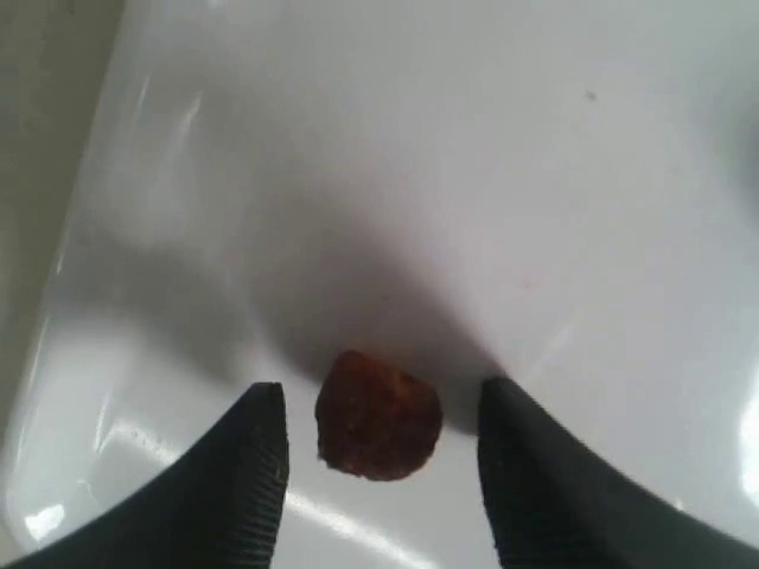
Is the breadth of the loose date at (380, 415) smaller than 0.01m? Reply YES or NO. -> NO
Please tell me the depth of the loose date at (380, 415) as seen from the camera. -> 0.11m
